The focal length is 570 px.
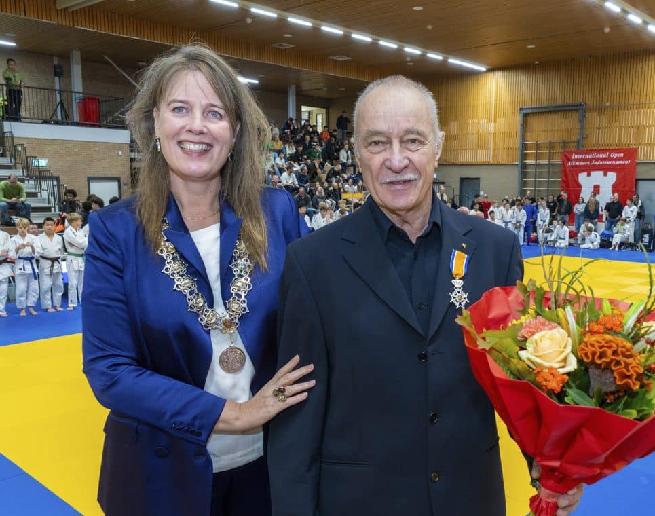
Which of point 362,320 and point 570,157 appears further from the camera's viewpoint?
point 570,157

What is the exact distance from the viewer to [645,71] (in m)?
22.4

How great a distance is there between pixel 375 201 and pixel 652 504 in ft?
10.2

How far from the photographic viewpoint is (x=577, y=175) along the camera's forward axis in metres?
22.7

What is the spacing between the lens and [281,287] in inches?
66.7

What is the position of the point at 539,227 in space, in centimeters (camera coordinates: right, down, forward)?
(710, -104, 1924)

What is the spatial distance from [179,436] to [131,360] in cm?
26

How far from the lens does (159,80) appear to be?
1845 mm

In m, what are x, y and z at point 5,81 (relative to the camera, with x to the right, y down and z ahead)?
(-10.31, -5.63, 18.09)

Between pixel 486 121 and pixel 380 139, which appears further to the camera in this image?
pixel 486 121

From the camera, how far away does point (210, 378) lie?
1.81 metres

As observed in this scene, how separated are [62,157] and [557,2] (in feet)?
49.2

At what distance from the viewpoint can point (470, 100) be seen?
2669 centimetres

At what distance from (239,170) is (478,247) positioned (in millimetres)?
868

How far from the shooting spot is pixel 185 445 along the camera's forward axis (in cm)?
176

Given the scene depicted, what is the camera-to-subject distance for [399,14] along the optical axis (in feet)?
55.2

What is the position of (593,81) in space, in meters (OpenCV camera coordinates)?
(10.91, -7.22, 23.53)

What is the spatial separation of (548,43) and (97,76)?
16.9m

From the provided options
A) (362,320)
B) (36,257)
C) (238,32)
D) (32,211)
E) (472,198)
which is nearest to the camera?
(362,320)

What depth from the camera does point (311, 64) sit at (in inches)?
882

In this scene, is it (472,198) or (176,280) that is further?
(472,198)

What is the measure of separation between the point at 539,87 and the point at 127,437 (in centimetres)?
2636

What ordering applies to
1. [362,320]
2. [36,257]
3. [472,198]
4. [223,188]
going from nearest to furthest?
[362,320]
[223,188]
[36,257]
[472,198]
